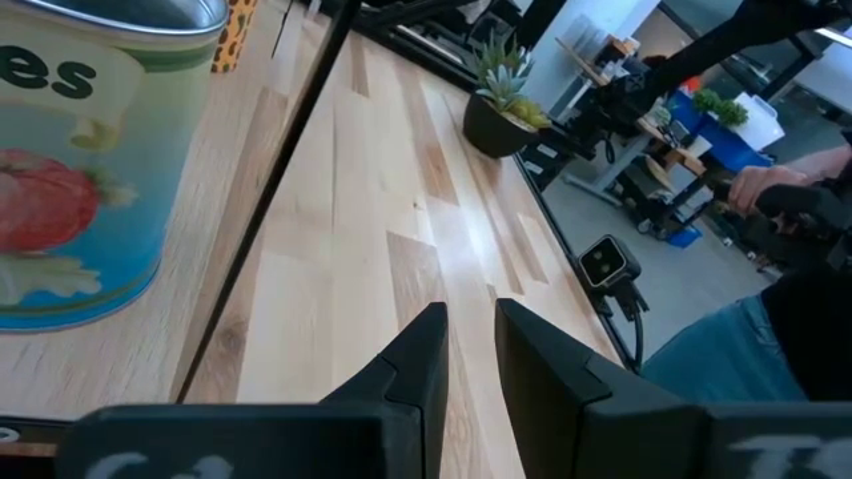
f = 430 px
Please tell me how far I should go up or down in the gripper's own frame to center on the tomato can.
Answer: up: 0.061 meters
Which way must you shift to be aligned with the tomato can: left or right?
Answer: left
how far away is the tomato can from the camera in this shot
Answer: roughly 0.082 meters
